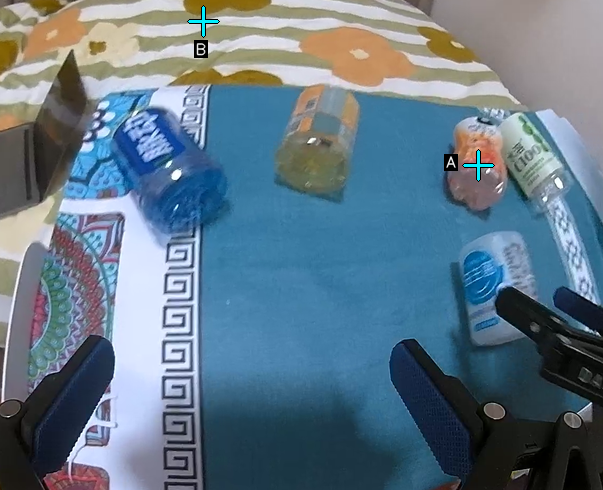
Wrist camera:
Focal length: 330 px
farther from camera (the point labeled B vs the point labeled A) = point labeled B
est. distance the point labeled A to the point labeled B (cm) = 80.4
